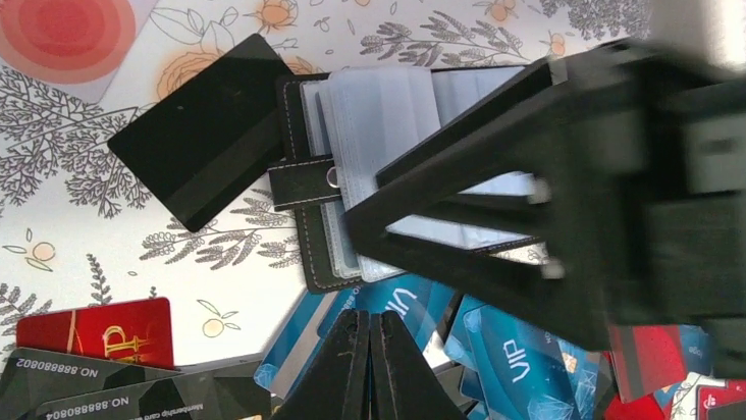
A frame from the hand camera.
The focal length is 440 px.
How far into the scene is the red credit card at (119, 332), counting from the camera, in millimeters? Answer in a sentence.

Measured from the camera, the red credit card at (119, 332) is 177 millimeters away.

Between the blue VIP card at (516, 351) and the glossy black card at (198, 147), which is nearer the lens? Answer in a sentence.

In this photo, of the glossy black card at (198, 147) and the blue VIP card at (516, 351), the one closer to the camera is the glossy black card.

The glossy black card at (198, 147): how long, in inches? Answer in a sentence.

The real-world length of the glossy black card at (198, 147) comes to approximately 3.3 inches.

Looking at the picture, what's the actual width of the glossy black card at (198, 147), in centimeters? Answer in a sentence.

The breadth of the glossy black card at (198, 147) is about 5.3 centimeters.

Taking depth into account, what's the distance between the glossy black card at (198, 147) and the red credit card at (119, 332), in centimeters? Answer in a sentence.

Taking depth into account, the glossy black card at (198, 147) and the red credit card at (119, 332) are 8.3 centimeters apart.

